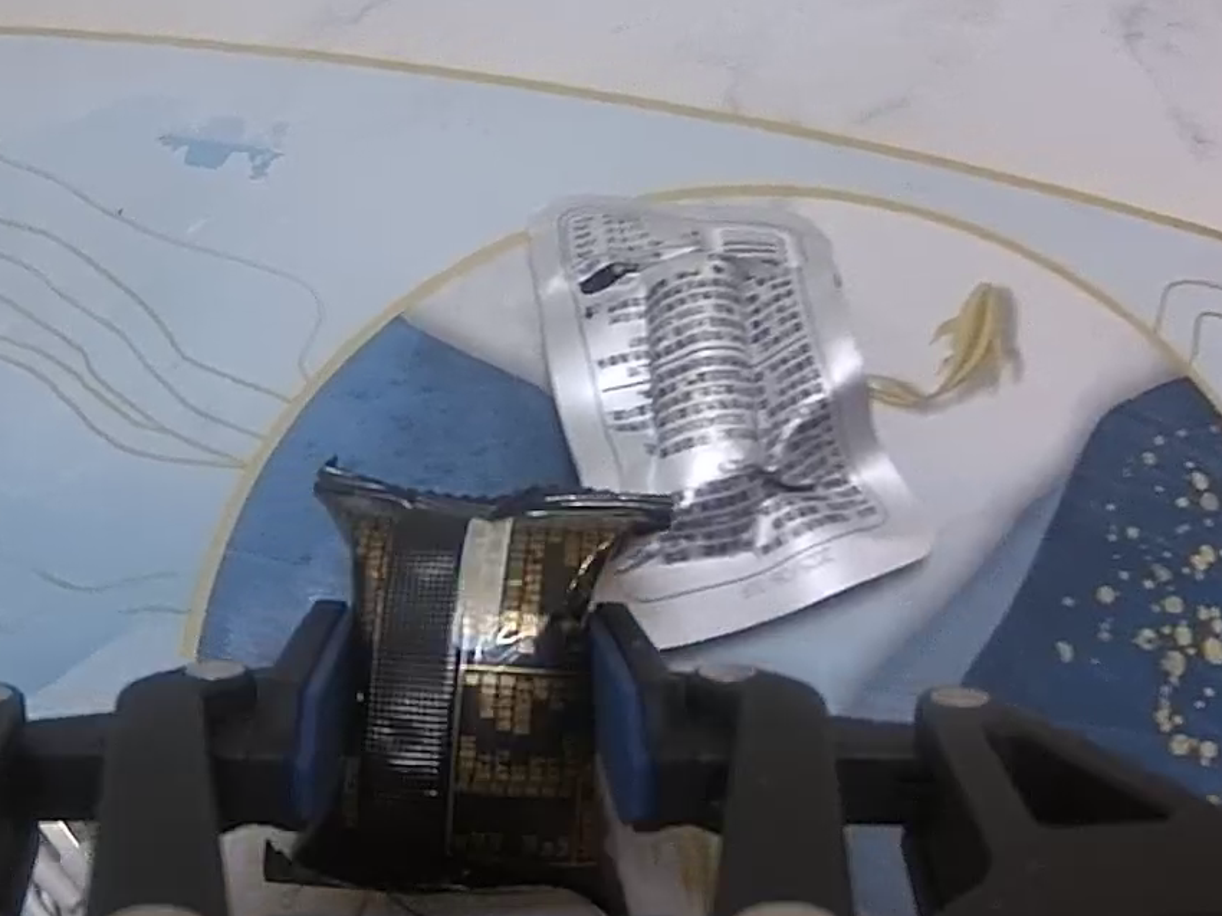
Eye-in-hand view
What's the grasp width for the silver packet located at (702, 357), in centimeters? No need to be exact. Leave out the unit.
6

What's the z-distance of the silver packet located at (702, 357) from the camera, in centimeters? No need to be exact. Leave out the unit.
20

